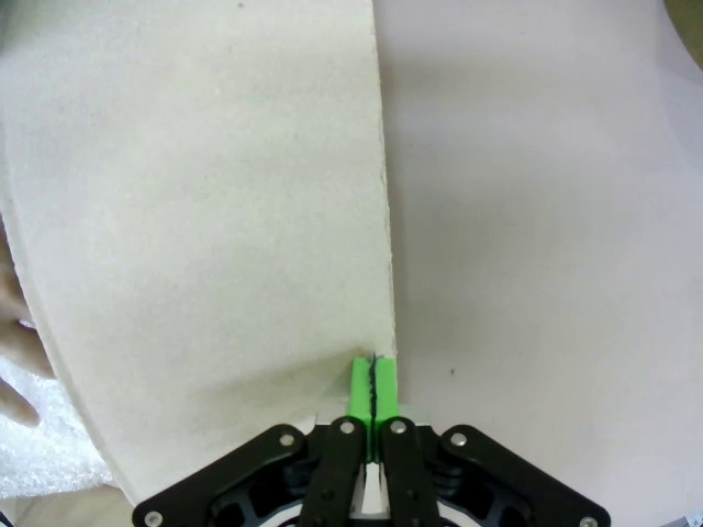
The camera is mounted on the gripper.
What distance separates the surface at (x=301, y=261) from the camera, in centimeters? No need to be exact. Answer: About 13 cm
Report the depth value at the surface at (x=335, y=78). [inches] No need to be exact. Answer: About 5 in
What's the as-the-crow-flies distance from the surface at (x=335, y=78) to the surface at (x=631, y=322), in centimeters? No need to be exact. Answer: About 19 cm
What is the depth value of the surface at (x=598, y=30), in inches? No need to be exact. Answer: About 5 in
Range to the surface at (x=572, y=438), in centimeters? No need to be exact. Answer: About 21 cm
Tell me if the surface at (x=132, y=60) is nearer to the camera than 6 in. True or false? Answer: True
